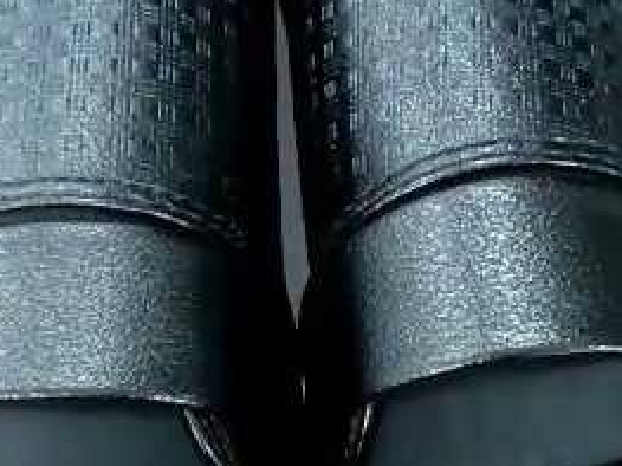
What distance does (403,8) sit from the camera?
0.405 feet

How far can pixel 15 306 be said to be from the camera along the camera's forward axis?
4.07 inches

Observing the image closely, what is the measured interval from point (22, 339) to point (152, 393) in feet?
0.058

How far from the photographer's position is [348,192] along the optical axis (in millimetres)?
125

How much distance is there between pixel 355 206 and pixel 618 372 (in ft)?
0.143

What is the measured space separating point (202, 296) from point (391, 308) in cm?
2.5

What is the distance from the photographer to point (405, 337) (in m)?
0.110

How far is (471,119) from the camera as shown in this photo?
0.116 meters

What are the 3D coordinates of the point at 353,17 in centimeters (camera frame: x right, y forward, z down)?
(0.6, 12.8, -3.3)

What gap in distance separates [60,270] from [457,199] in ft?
0.172

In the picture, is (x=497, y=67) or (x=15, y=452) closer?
(x=15, y=452)

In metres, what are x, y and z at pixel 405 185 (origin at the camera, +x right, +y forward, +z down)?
(0.013, 0.117, -0.007)

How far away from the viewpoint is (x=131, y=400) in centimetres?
10.2

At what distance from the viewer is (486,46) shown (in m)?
0.119

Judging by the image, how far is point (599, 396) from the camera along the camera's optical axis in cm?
10.2

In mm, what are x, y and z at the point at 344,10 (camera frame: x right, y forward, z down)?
(5, 129, -34)

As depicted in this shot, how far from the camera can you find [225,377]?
11.1 cm

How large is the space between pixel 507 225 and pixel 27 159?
0.212 ft

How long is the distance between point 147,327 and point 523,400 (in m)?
0.048
